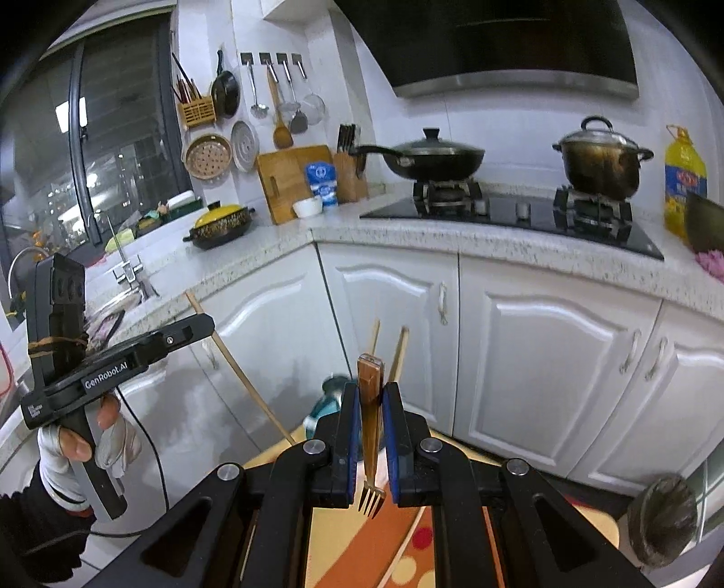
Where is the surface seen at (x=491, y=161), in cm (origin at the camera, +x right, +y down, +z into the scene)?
(46.5, -58.6, 82.2)

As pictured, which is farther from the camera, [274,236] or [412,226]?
[274,236]

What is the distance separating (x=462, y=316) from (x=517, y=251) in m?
0.22

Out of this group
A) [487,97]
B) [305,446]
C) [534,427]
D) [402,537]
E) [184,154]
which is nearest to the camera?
[305,446]

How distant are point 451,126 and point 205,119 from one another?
986 millimetres

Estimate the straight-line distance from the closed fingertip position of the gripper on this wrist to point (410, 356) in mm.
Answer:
700

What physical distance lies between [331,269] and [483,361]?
1.676ft

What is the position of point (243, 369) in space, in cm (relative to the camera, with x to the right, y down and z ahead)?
(-33.9, 13.6, 72.1)

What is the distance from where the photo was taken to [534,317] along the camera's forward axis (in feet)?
1.60

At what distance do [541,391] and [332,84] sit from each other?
1336mm

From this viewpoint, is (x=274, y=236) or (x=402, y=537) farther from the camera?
(x=274, y=236)

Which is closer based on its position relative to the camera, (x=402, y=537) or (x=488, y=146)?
(x=402, y=537)

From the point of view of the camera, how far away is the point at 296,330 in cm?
84.3

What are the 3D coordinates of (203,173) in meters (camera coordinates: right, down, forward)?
(-0.665, -0.607, 0.890)

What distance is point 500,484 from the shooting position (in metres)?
0.06

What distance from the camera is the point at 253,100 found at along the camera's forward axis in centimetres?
73.5

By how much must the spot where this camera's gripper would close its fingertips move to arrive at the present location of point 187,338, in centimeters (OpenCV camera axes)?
(-13.0, -2.4, 4.4)

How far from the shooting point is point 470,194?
0.71 m

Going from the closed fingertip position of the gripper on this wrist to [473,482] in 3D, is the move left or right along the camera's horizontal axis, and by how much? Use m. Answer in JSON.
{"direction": "right", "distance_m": 0.028}

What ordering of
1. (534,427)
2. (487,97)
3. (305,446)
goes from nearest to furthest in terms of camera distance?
(305,446)
(534,427)
(487,97)

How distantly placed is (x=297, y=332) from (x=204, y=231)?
0.49m

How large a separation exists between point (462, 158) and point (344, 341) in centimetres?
72.3

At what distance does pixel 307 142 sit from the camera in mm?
992

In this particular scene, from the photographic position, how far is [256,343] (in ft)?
2.42

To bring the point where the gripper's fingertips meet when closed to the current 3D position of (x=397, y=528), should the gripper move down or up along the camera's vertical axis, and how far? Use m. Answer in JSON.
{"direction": "down", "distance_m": 0.249}

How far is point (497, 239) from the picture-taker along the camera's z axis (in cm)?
44.4

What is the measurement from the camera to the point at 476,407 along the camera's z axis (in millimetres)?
735
